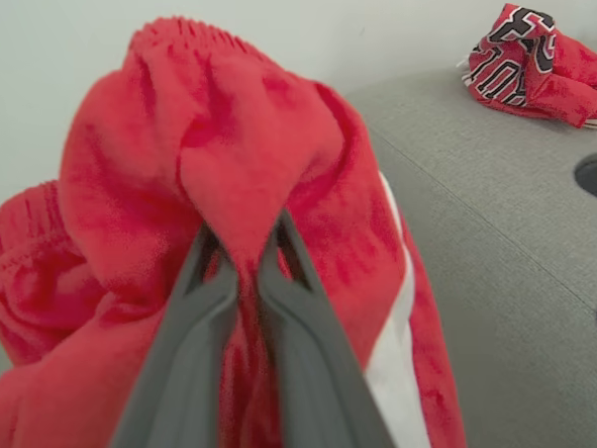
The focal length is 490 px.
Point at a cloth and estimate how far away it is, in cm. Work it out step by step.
Position in the image: (533, 74)
Edges: (528, 116), (579, 43)
Size in pixels = sqrt((579 - 528)**2 + (116 - 43)**2) = 89 px
Real size ~ 10.2 cm
Depth = focal length * real size / size in pixels = 490 * 10.2 / 89 = 56.2 cm
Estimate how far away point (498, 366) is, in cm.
47.5
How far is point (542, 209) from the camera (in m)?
0.486
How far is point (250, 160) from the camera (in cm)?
9.7
